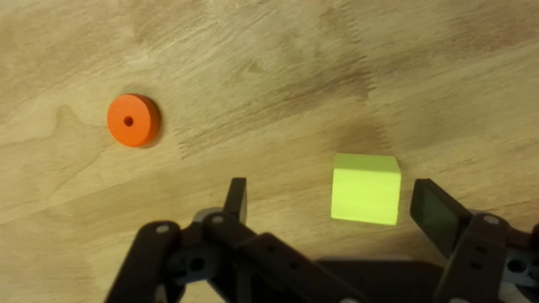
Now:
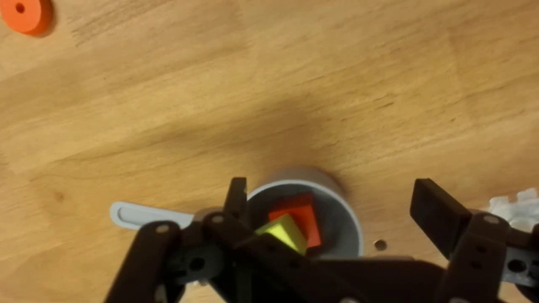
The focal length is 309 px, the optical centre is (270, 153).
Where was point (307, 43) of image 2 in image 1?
[471, 166]
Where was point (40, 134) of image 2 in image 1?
hidden
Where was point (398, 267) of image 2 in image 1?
on the gripper
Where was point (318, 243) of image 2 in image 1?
out of view
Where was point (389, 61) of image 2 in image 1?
out of view
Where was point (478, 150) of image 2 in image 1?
out of view
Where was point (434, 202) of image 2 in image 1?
on the gripper
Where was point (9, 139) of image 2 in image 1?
[98, 251]
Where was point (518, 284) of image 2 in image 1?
on the gripper
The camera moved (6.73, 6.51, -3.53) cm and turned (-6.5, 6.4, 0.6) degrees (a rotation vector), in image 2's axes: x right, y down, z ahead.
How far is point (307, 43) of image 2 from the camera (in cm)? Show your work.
Same point in image 1: (471, 166)
Lens distortion: small
Without the rotation = (471, 166) rotated by (6.5, -6.4, -0.6) degrees = (425, 129)
Shift in x = 425 - 307 = 118 px
Pixels from centre = 425 - 270 = 155 px
Depth = (focal length × move right - pixels from centre × move ahead) / shift = (309 × 6.73 - 155 × (-3.53)) / 118 = (2079.57 - (-547.15)) / 118 = 2626.72 / 118 = 22.3 cm
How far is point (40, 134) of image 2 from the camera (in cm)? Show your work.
Same point in image 1: hidden, so can't triangulate
Depth ≈ 26.7 cm
